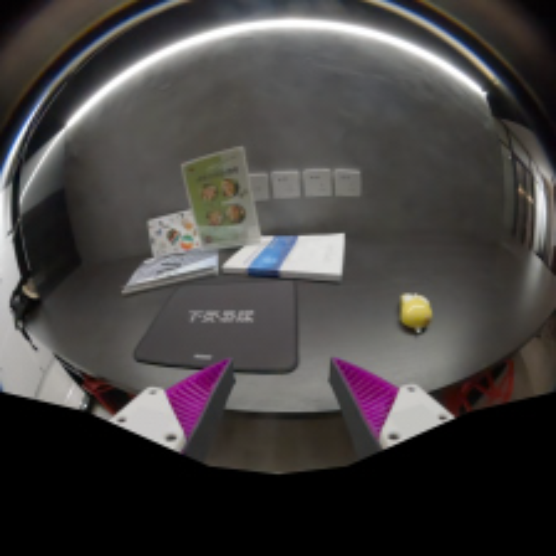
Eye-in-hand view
Operator: Can you tell how far the flat booklet at column 286, row 256 is from the camera? Round it.
Robot: 57 cm.
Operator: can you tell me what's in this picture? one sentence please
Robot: a gripper with two purple-lined fingers faces a dark table holding a black mat, some books or booklets, an upright green leaflet and a small yellow object, with a grey wall behind.
Operator: What's the 3D distance the dark mouse mat at column 217, row 328 to the small yellow mouse at column 415, row 313? Round it.
Robot: 35 cm.
Operator: farther from camera: the card at column 222, row 189 or the small yellow mouse at column 415, row 313?
Robot: The card.
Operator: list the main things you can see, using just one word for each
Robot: table, mat, books, leaflet, wall, sockets, gripper, light
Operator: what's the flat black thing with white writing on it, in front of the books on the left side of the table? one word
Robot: mat
Operator: Guess how far the dark mouse mat at column 217, row 328 is from the lens. Round it.
Robot: 37 cm.
